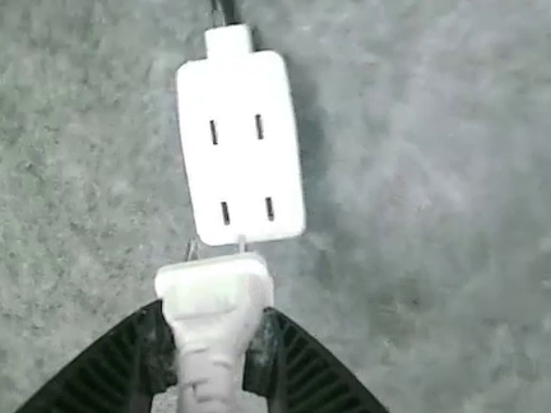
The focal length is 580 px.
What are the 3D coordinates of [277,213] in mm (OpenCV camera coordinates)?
(1, 2, 163)

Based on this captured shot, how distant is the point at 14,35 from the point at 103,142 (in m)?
0.04

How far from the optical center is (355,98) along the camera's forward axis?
178mm

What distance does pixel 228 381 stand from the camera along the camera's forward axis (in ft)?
0.39

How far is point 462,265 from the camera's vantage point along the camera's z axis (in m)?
0.20

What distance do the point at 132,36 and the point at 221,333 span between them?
93 mm

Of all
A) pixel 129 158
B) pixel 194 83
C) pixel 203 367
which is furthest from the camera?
pixel 129 158

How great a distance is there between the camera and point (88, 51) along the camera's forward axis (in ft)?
0.55

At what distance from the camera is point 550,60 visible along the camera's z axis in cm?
17.8

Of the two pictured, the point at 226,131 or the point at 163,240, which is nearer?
the point at 226,131

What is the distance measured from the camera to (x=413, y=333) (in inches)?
8.41

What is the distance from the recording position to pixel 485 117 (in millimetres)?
183

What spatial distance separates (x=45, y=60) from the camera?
166 mm

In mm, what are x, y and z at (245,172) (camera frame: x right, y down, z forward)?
(-8, -9, 160)

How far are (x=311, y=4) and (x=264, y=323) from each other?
9.2 cm

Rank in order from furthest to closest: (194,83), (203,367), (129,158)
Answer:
(129,158), (194,83), (203,367)

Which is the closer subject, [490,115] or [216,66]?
[216,66]

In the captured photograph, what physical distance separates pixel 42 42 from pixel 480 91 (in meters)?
0.13

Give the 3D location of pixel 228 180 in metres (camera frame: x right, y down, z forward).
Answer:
(-0.013, -0.007, 0.161)

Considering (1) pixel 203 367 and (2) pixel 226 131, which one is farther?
(2) pixel 226 131

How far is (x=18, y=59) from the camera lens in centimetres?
16.6

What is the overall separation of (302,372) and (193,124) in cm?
7.7

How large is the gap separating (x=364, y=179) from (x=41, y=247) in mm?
110
